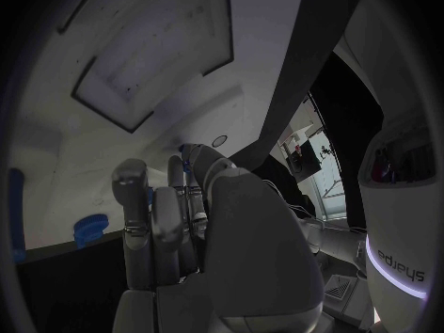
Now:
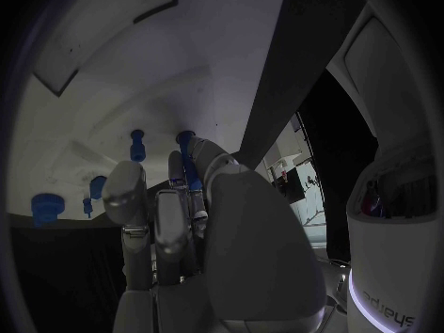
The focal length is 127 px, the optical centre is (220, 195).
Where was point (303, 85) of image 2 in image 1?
[310, 75]
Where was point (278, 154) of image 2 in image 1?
[291, 131]
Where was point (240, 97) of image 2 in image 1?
[261, 100]
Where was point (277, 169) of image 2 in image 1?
[290, 145]
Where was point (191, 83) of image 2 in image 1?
[228, 100]
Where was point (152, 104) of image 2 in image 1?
[198, 122]
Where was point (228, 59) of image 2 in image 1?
[254, 77]
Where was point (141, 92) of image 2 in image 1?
[191, 115]
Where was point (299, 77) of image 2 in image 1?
[307, 71]
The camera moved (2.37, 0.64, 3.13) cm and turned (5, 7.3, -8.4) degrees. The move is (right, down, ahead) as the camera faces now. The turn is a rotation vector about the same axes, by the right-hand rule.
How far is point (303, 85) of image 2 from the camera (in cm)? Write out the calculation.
Match in image 1: (310, 75)
Lens distortion: too large to triangulate
Depth ≈ 11.6 cm
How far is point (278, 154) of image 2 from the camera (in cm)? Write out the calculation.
Match in image 1: (291, 131)
Lens distortion: too large to triangulate
Depth ≈ 138.9 cm
